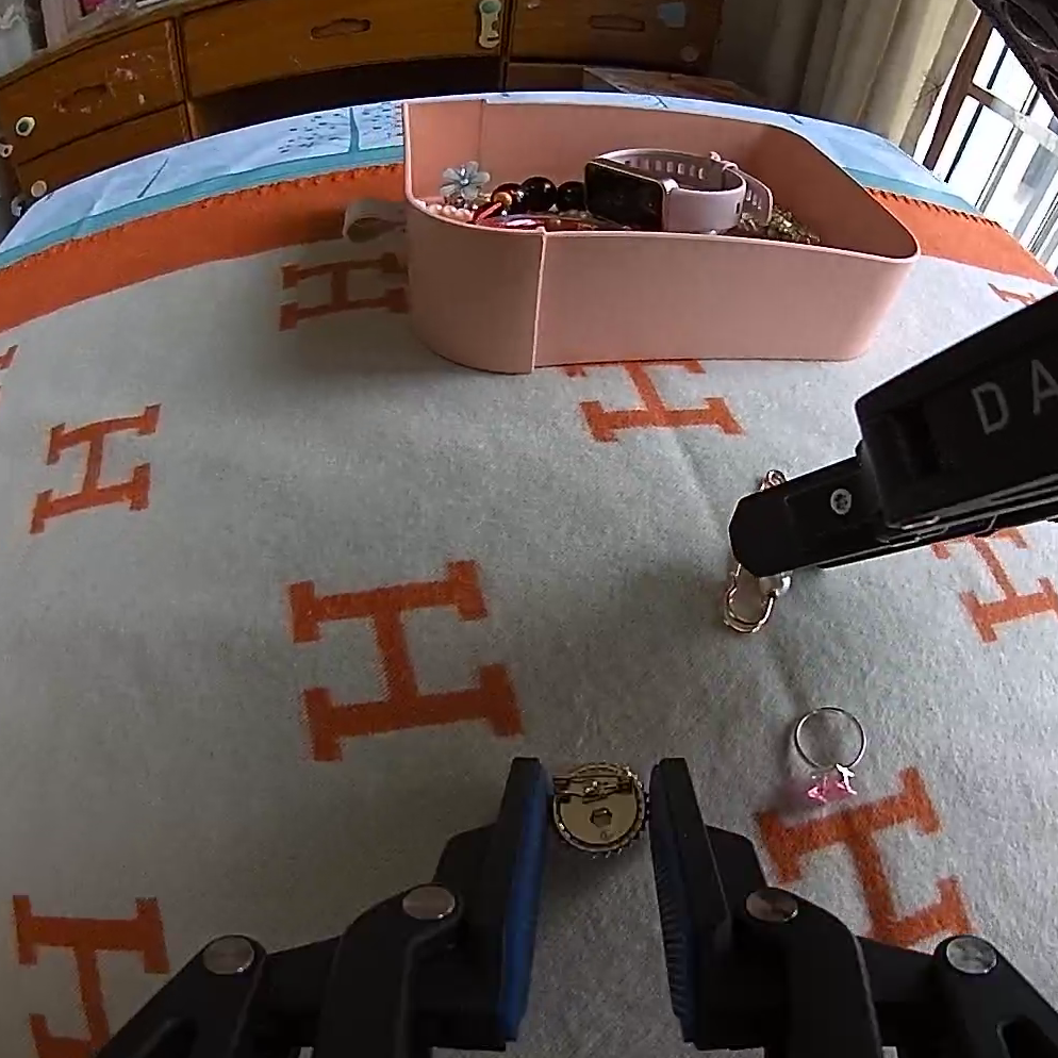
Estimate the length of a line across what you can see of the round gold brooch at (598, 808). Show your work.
Physical size ≈ 1.9 cm
Edge pixels: (598, 763), (598, 855)
Size in the image = 855 − 763 = 92 px
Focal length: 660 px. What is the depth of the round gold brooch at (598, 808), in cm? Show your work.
Distance = focal length × physical size ÷ size in the image = 660 × 1.9 ÷ 92 = 13.6 cm
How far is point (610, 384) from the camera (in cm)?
18.9
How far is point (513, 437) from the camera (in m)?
0.174
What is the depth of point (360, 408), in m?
0.174
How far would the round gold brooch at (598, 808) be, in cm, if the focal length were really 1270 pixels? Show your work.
Distance = focal length × physical size ÷ size in the image = 1270 × 1.9 ÷ 92 = 26.2 cm
